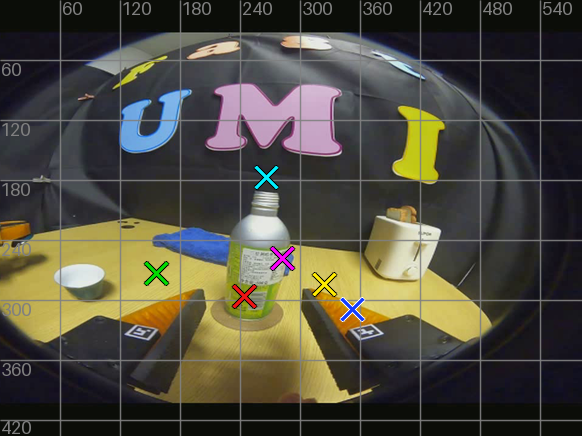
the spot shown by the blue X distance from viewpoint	4.1 inches
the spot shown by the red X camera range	7.1 inches
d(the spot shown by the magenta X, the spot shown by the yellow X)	7.5 inches
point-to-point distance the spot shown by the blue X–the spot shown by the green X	12.0 inches
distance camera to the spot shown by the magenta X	7.3 inches
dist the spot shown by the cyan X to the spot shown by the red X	14.6 inches
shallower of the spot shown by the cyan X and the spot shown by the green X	the spot shown by the green X
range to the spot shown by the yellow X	13.0 inches
